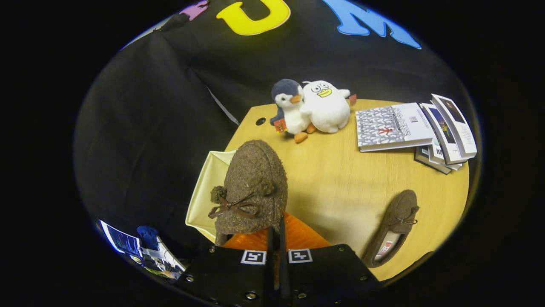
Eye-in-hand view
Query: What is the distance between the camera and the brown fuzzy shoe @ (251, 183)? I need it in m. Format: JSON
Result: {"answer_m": 0.126}
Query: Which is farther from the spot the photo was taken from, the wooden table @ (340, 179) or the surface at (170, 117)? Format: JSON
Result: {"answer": "surface at (170, 117)"}
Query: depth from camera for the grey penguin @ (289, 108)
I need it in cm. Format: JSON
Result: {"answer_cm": 40.4}
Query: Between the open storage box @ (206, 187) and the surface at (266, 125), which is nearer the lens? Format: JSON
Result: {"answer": "open storage box @ (206, 187)"}
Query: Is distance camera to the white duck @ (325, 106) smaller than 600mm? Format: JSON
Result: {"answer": true}
